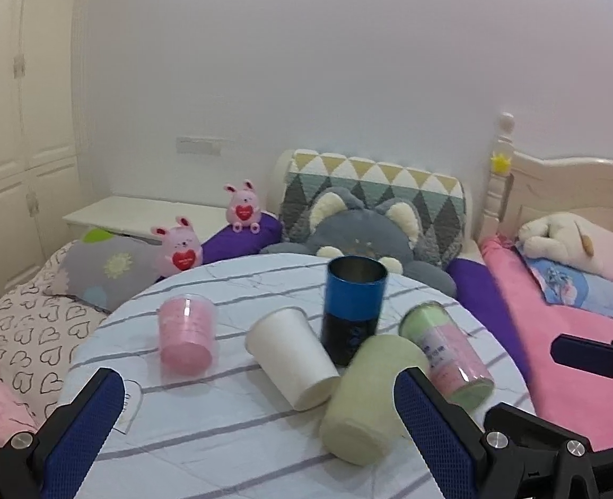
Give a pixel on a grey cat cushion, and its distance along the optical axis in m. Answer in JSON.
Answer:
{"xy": [362, 240], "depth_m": 0.989}

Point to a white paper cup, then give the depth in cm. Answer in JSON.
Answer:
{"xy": [291, 363], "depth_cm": 27.9}

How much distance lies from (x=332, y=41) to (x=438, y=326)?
1169 millimetres

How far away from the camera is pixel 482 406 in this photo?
0.295 meters

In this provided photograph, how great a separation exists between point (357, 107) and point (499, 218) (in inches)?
27.65

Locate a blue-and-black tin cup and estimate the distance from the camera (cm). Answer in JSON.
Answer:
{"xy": [353, 310], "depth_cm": 31.7}

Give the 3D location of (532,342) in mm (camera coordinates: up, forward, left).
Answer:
(-209, 645, -573)

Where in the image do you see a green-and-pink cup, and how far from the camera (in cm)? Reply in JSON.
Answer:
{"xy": [450, 354], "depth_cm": 29.0}

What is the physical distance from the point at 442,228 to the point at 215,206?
3.365 ft

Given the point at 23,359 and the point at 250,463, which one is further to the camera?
the point at 23,359

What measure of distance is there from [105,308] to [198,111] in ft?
3.105

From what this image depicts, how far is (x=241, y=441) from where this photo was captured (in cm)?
24.3

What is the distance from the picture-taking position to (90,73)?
1.375 metres

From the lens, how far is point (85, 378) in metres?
0.265

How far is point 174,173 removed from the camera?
4.944 feet

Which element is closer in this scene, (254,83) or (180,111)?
(254,83)

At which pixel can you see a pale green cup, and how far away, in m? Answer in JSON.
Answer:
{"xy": [373, 399], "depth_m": 0.233}

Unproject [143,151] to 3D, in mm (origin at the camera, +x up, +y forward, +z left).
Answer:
(531, 1497, 824)

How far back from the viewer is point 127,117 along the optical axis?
1.442 meters

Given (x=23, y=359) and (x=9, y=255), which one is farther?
(x=9, y=255)

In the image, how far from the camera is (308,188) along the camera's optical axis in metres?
1.147

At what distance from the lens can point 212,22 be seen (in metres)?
1.151

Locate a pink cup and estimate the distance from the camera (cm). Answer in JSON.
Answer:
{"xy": [186, 333], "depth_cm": 29.4}
